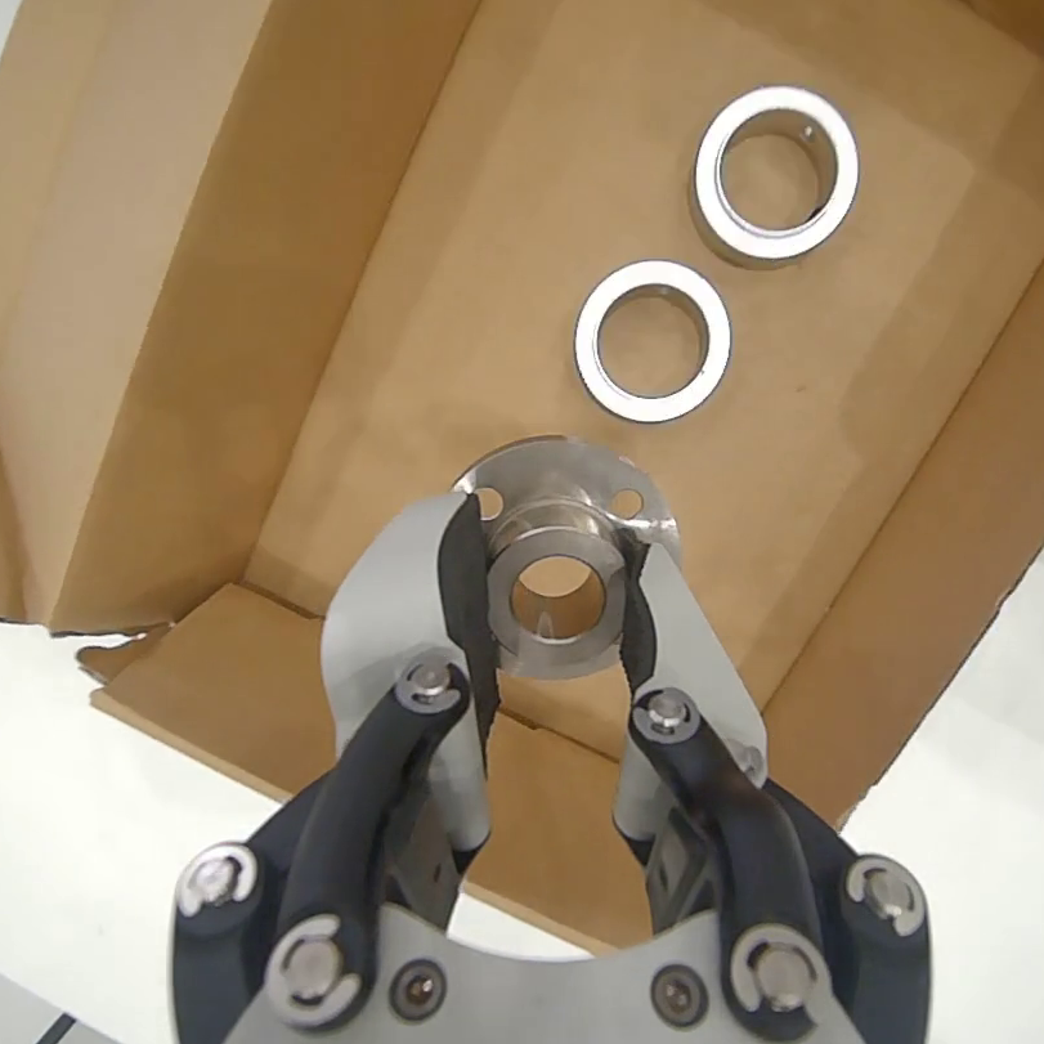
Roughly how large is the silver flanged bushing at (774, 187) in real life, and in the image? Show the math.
Real size: about 5.2 cm
Edges: (774, 85), (774, 265)
Size in pixels = 265 - 85 = 180 px
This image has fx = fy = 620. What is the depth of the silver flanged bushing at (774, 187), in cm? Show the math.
Distance from the camera = focal length * real size / size in pixels = 620 * 5.2 / 180 = 17.9 cm
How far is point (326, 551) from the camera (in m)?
0.23
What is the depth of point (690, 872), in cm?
7.8
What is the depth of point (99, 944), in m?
0.29
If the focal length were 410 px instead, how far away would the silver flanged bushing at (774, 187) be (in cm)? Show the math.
Distance from the camera = focal length * real size / size in pixels = 410 * 5.2 / 180 = 11.8 cm
